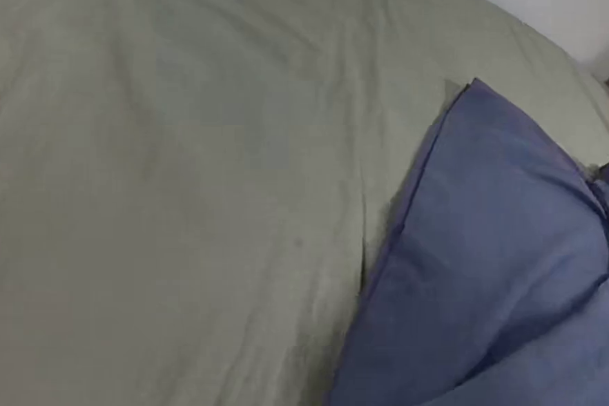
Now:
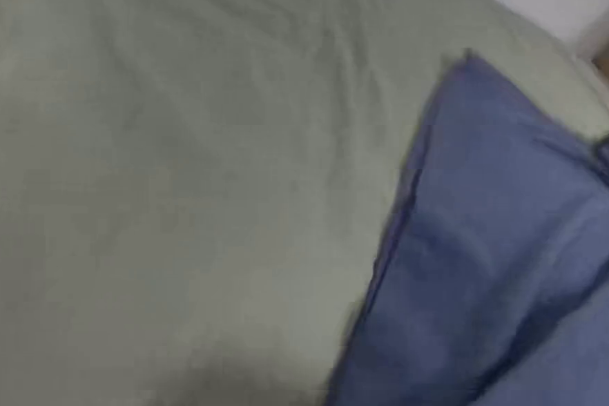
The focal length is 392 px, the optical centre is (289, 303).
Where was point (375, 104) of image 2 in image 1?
[377, 140]
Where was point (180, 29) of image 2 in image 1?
[198, 51]
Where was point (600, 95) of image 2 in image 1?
[608, 121]
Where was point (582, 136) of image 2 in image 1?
[580, 165]
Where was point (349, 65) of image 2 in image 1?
[357, 96]
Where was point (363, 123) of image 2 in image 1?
[364, 161]
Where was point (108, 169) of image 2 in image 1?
[129, 202]
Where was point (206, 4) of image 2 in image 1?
[224, 22]
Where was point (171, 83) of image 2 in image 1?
[188, 113]
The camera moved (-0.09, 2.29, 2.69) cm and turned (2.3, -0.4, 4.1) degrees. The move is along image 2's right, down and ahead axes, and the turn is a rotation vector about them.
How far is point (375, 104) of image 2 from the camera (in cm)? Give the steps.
In image 1: (377, 140)
Lens distortion: too large to triangulate
Depth ≈ 23.4 cm
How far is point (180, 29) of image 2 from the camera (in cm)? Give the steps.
In image 1: (198, 51)
Lens distortion: too large to triangulate
Depth ≈ 22.5 cm
